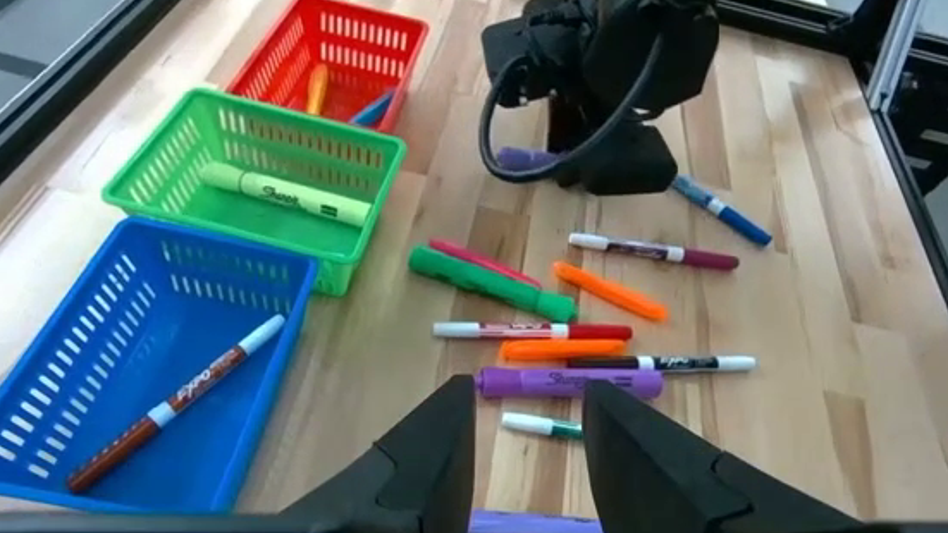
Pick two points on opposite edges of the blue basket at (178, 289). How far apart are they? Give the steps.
Real span ≈ 11.6 cm
Edge pixels: (37, 338), (266, 420)
Span in pixels = √((266 - 37)² + (420 - 338)²) = 243 px
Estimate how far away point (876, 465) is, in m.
0.371
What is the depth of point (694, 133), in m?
0.550
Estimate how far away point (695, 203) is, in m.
0.489
